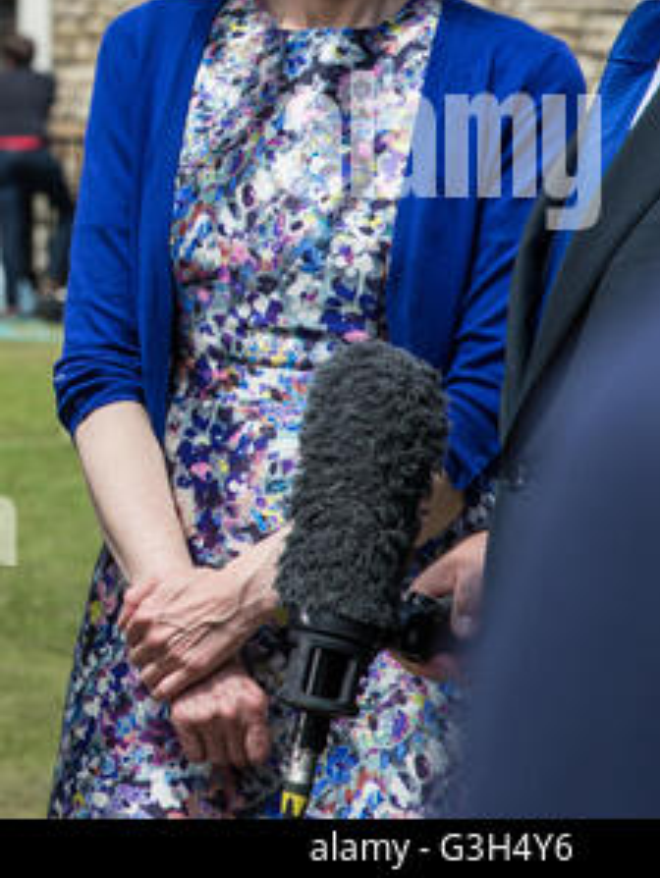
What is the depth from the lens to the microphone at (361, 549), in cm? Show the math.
Edge pixels: (374, 341), (298, 818)
Actual span parallel to the image plane ≈ 30.3 cm
Span in pixels = sqrt((374 - 298)^2 + (818 - 341)^2) = 483 px
Focal length ≈ 5290 px
Distance = focal length * actual span / span in pixels = 5290 * 30.3 / 483 = 331.9 cm
